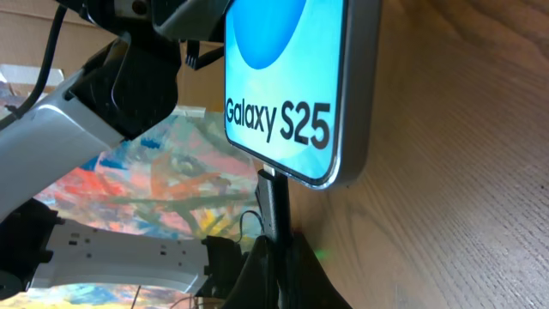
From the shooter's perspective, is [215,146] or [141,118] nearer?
[141,118]

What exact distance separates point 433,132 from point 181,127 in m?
0.846

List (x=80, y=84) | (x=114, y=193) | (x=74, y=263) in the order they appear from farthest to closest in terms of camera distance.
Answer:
(x=114, y=193) > (x=74, y=263) > (x=80, y=84)

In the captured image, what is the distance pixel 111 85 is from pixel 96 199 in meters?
1.108

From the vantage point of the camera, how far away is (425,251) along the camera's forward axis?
248 mm

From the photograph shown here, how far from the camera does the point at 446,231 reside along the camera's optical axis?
23.0 cm

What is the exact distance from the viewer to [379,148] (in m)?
0.306

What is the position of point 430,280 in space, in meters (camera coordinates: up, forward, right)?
(-0.112, 0.242, 0.139)

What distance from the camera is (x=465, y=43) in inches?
8.69

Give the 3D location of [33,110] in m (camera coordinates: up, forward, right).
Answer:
(0.030, 0.197, -0.170)

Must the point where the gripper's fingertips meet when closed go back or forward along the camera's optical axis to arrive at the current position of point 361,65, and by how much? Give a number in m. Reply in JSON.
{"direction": "back", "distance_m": 0.037}

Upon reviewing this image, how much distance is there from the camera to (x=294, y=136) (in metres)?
0.072

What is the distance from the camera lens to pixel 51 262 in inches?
11.55

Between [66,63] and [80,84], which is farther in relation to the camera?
[66,63]

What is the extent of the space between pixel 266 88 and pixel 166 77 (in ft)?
0.460

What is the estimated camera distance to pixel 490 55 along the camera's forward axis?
0.204m

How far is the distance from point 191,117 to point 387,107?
29.86 inches

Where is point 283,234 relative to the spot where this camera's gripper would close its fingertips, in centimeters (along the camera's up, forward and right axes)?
(1.1, -1.2, 0.4)

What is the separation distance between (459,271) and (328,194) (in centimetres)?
19.2

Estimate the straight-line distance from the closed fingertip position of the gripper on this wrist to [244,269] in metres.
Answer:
0.024

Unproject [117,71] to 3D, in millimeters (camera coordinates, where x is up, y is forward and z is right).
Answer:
(55, 188, -105)

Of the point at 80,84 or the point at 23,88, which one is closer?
the point at 80,84

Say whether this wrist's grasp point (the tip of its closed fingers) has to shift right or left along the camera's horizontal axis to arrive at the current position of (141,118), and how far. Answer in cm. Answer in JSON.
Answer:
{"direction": "left", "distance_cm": 9.6}

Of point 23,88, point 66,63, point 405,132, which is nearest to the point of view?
point 405,132

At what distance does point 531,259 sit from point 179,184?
1.100m

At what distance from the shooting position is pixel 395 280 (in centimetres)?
27.8

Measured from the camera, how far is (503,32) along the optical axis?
0.196 m
